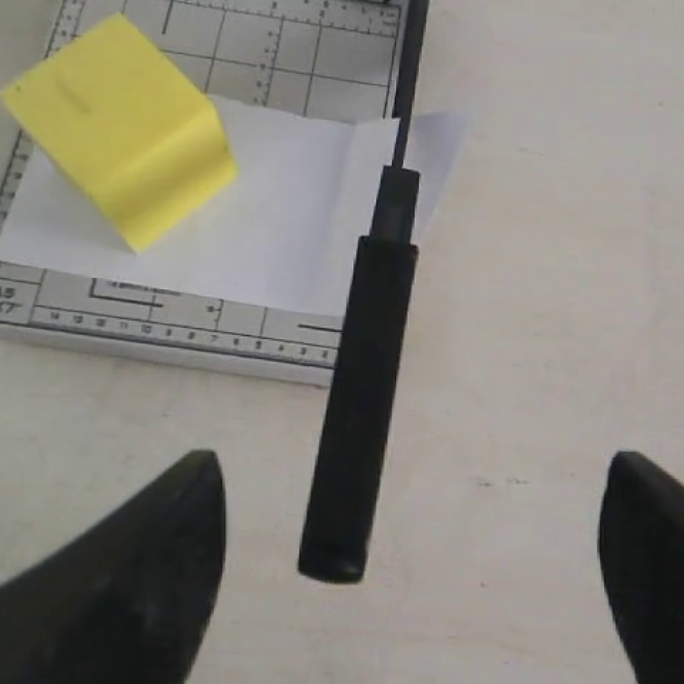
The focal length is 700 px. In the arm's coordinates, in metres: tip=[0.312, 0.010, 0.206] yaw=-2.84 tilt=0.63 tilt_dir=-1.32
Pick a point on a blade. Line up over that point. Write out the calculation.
Blade: pixel (359, 426)
Going straight down, the gripper lands at: (388, 510)
Offset right in the picture ≈ -0.011 m
Offset up in the picture ≈ 0.021 m
Picture right, in the arm's axes = (cos(yaw), sin(yaw)) = (cos(-2.84), sin(-2.84)) = (-0.955, -0.297)
Picture up, in the arm's axes = (-sin(yaw), cos(yaw)) = (0.297, -0.955)
Move = offset right * picture right + offset up * picture up = -0.011 * (-0.955, -0.297) + 0.021 * (0.297, -0.955) = (0.017, -0.017) m
Target = tip + move = (0.312, 0.010) + (0.017, -0.017) = (0.329, -0.007) m
Distance to move = sqrt(0.017^2 + (-0.017)^2) = 0.024 m
Lined up before moving (within 0.02 m)? 0.024 >= 0.02, so no
